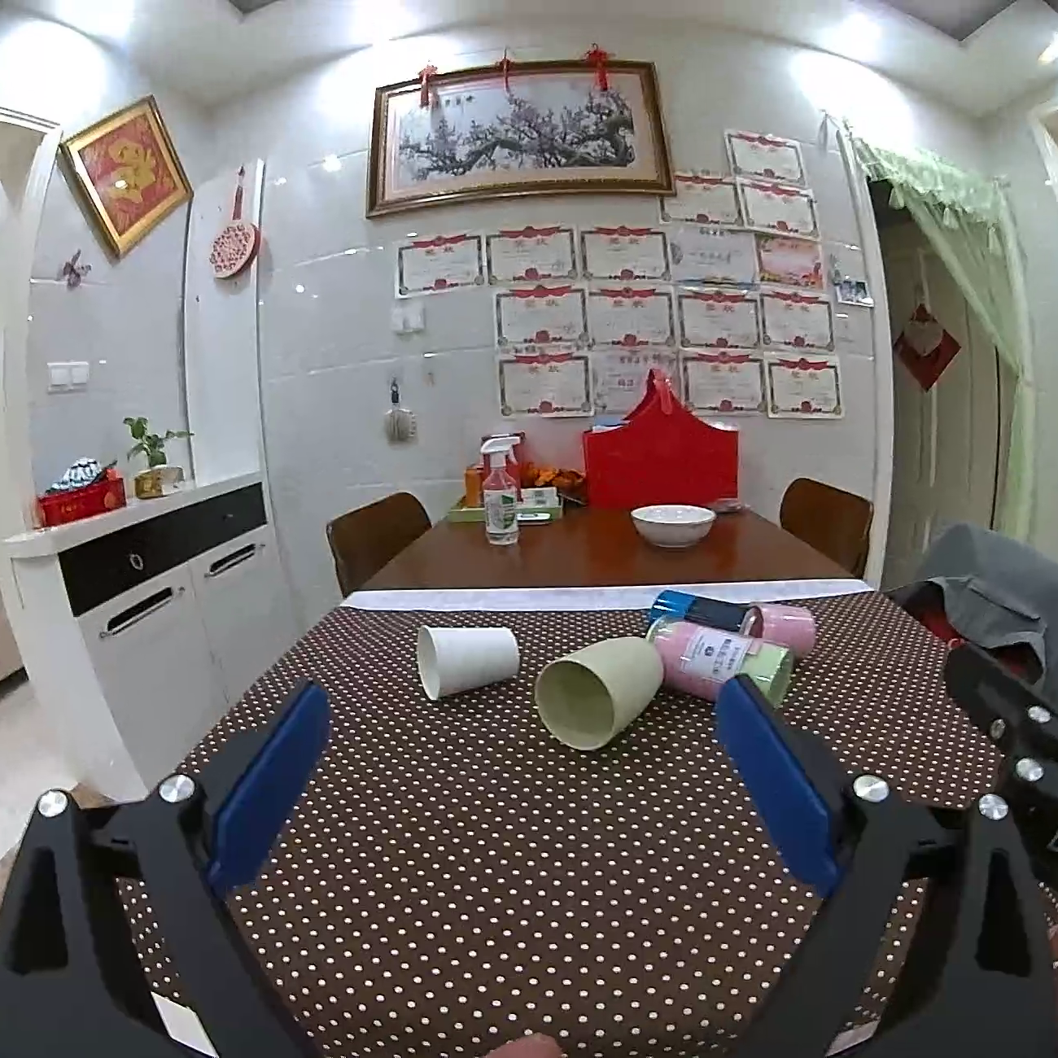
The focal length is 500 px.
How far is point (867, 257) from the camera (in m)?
1.173
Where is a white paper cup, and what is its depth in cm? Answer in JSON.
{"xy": [455, 659], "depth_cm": 45.5}
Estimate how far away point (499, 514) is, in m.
1.009
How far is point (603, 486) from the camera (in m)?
1.305
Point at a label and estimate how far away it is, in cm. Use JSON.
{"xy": [712, 655], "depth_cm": 40.9}
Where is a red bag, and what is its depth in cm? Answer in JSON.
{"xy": [667, 456], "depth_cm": 124.4}
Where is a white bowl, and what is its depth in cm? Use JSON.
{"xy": [662, 531], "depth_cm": 91.2}
